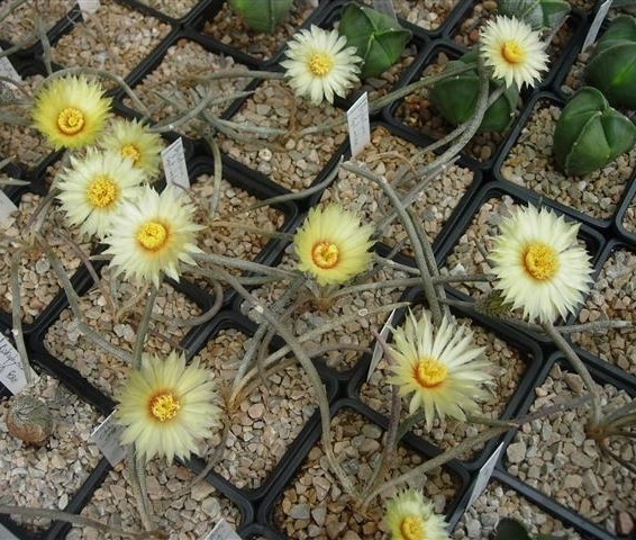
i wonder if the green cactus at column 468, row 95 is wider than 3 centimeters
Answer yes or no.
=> yes
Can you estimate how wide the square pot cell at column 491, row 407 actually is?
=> 7.8 centimeters
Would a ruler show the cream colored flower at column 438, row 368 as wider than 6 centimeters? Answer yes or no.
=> no
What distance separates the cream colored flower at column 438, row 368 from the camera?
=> 49.0 centimeters
